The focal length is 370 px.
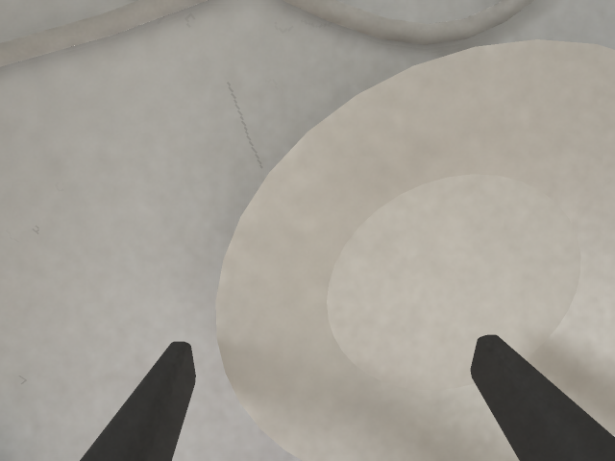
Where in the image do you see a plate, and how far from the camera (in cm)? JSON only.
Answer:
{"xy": [468, 246], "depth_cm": 10.8}

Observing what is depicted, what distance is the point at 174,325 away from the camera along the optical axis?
119 millimetres

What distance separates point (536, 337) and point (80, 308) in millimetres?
149

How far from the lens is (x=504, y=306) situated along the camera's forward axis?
0.118 meters

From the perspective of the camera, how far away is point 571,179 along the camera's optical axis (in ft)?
0.321

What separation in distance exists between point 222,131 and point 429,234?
64 millimetres

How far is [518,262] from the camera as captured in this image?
11.1cm

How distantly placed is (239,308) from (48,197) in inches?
2.41

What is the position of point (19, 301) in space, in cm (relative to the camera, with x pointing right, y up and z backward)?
(-9.0, -2.2, -11.2)

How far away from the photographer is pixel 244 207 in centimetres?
10.4

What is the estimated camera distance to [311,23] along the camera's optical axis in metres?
0.086

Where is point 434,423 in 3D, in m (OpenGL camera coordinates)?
(0.044, -0.068, -0.130)

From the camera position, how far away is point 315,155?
0.264 ft

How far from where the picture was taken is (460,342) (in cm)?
12.3

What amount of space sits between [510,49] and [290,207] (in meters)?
0.055
